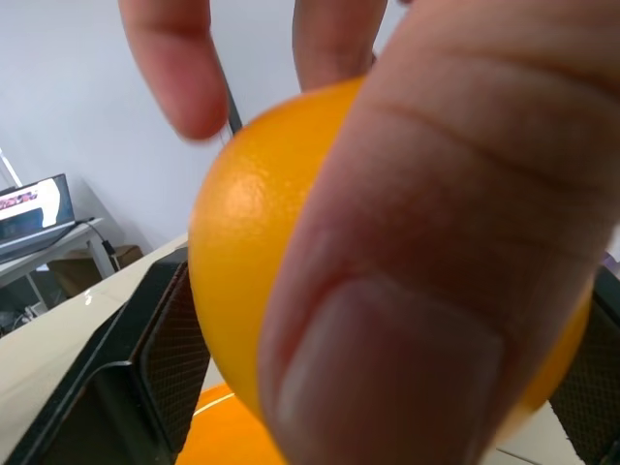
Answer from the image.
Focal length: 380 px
Q: Which is the far one, the spot at (171,436) or the spot at (438,425)?
A: the spot at (171,436)
Q: need distance the spot at (329,306) to the spot at (592,156)
Roughly is fine.
A: 4 cm
Q: What distance separates the fruit at (251,252) from the camera? Roughly is fine.
A: 6 cm
